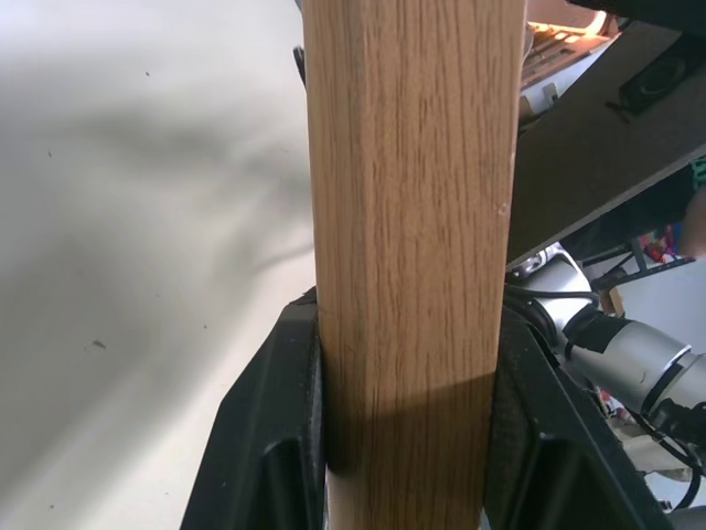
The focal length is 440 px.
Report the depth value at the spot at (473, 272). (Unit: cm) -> approximately 6.5 cm
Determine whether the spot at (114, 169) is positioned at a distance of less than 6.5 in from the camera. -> no
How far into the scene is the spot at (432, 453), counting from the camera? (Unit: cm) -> approximately 7.2 cm
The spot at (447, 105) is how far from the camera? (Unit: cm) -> approximately 6.1 cm
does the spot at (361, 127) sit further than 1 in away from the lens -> yes
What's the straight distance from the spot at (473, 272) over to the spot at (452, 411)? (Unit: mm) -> approximately 23 mm
